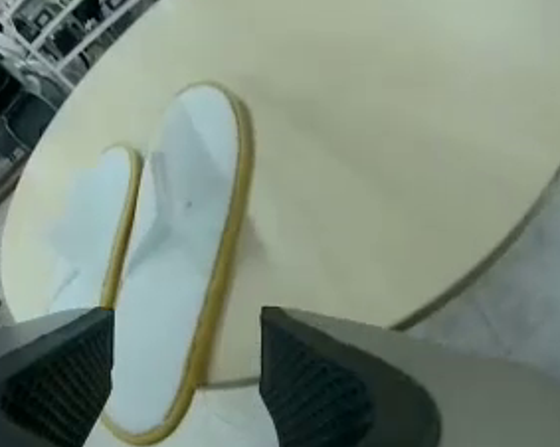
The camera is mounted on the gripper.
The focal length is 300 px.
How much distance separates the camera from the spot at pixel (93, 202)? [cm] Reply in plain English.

Around 32.9 centimeters.

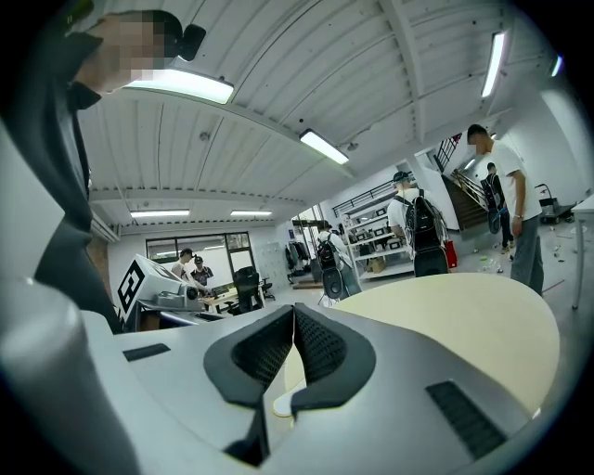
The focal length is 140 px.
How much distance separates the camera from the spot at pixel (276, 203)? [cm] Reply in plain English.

Around 432.3 centimeters.

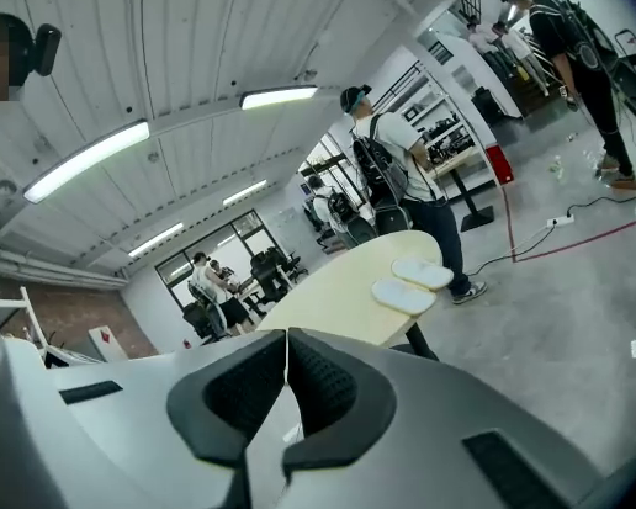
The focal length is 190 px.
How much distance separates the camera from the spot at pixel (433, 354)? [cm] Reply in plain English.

Around 104.4 centimeters.

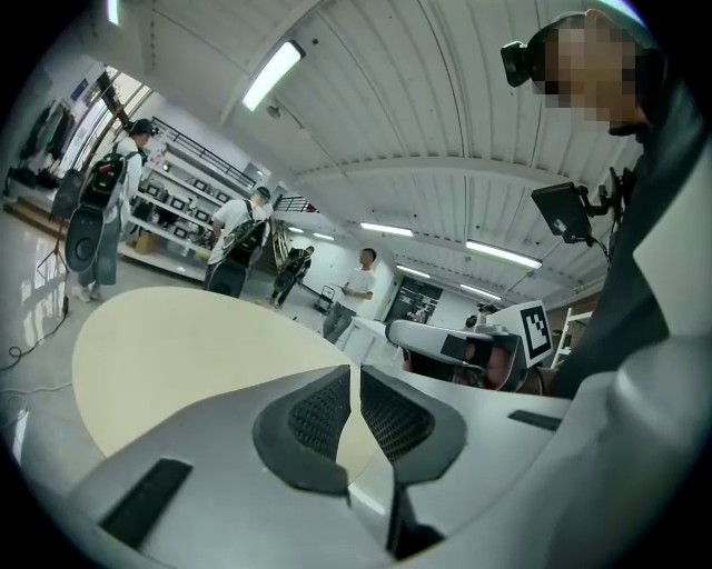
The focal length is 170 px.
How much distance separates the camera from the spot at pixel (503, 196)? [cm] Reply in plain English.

Around 176.3 centimeters.

